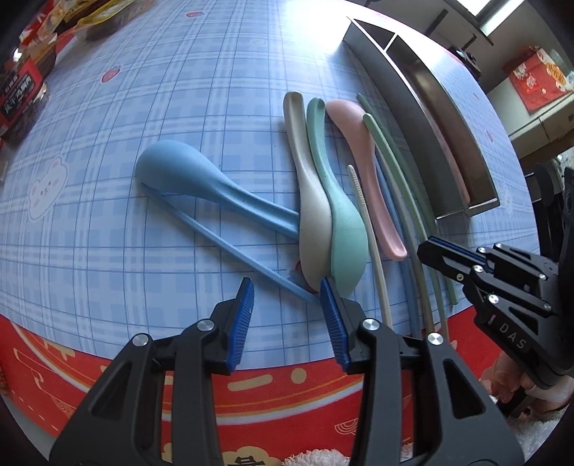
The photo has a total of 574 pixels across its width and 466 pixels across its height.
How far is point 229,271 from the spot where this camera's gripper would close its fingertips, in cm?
3.6

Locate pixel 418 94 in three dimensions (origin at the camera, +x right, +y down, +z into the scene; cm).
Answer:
(17.3, -17.8, 21.2)

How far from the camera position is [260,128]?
15.3cm

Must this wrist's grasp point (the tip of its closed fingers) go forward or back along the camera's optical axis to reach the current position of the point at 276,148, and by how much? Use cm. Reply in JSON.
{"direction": "forward", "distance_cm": 2.1}

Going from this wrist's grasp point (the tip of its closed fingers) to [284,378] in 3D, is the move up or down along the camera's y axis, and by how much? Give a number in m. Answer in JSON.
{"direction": "down", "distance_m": 0.061}

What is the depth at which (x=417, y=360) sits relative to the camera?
0.062m

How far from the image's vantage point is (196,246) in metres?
0.127

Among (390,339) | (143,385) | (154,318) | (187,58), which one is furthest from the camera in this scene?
(187,58)

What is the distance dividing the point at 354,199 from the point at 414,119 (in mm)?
107

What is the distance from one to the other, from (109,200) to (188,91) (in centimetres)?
10.9

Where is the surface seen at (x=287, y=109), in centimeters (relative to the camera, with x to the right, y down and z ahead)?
(0.0, -9.1, 14.9)

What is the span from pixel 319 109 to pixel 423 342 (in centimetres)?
16.4

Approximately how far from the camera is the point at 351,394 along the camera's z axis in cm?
12.4

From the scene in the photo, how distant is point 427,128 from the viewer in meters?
0.150

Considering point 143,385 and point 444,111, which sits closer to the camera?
point 143,385

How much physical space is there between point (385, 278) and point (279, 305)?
80 mm

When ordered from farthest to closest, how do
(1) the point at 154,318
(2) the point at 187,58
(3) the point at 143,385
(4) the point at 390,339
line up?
(2) the point at 187,58 > (1) the point at 154,318 > (4) the point at 390,339 > (3) the point at 143,385

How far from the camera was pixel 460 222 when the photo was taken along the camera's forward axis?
0.595 feet

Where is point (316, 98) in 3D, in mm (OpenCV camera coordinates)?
(23, -102, 149)

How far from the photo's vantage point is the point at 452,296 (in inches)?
6.17

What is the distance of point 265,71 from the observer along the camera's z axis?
0.169 meters

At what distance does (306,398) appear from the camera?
119 mm

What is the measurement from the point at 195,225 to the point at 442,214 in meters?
0.199

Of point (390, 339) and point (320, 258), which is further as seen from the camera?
point (320, 258)

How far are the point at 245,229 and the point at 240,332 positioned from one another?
6.8cm

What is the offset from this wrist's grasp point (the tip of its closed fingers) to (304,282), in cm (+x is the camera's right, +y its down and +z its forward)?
(1.1, -0.2, 0.6)

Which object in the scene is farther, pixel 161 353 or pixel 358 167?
pixel 358 167
